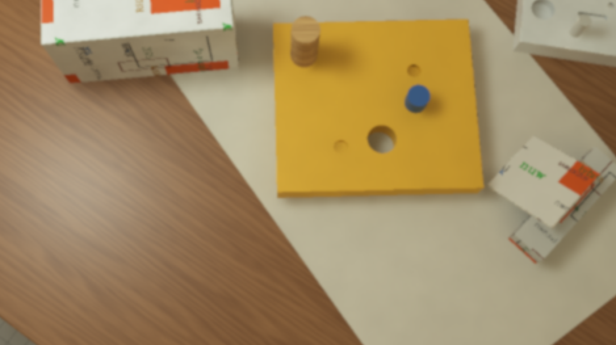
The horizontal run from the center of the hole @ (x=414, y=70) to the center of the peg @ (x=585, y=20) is 17.0 cm.
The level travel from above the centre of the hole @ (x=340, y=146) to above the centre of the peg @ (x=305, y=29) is 10.2 cm.
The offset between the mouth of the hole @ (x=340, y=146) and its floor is 0.4 cm.
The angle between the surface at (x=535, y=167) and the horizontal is 27°.
